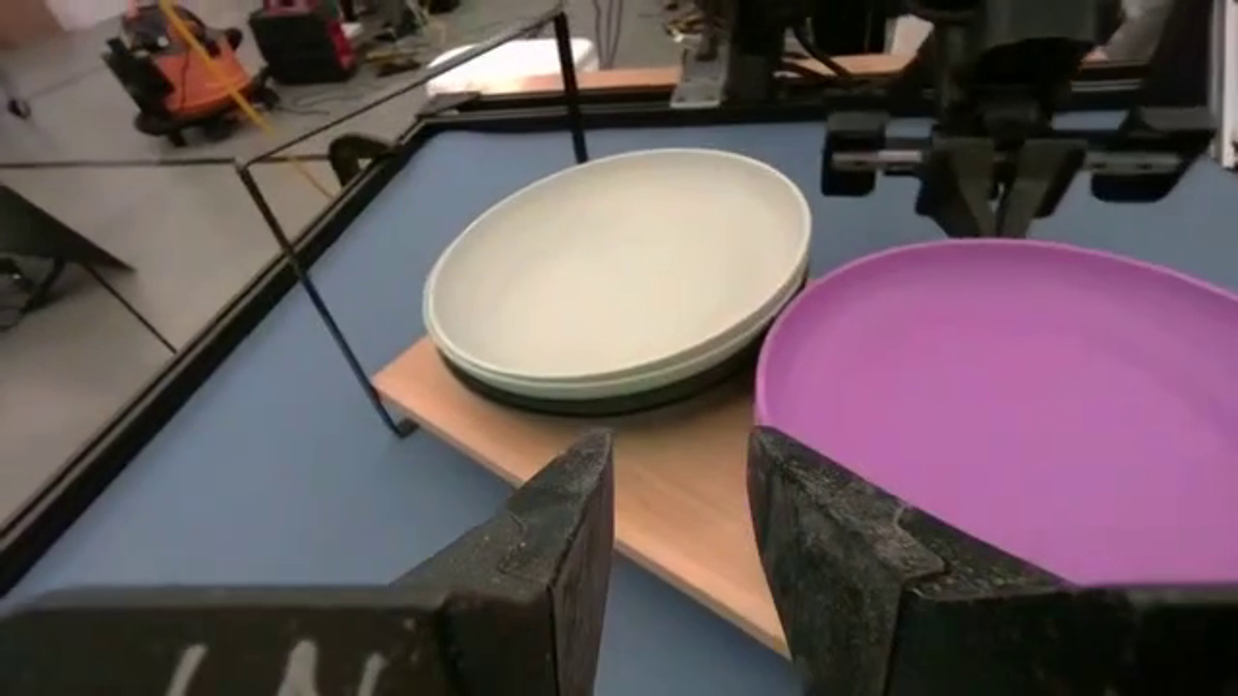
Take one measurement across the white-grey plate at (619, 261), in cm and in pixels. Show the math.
Physical size: about 18.4 cm
Opposite edges: (435, 345), (811, 219)
Apparent size = sqrt((811 - 435)^2 + (345 - 219)^2) = 397 px
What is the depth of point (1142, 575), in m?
0.187
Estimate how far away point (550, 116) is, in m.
0.682
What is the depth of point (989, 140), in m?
0.325
